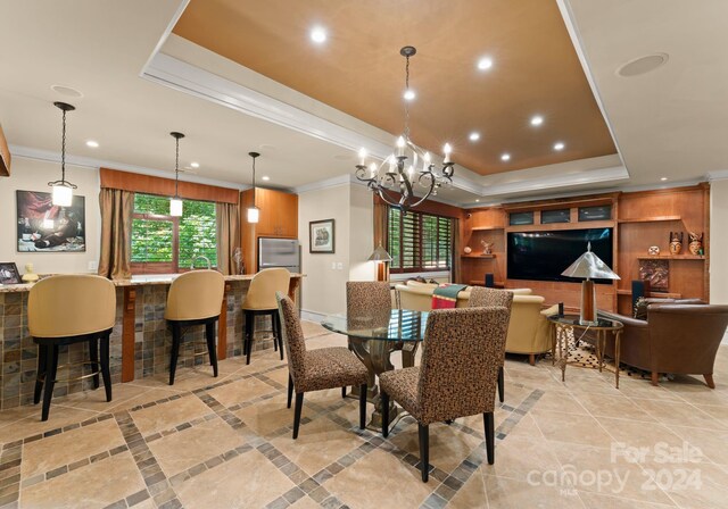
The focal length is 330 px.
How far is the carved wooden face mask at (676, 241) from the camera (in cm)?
564.5
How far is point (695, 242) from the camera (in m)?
5.44
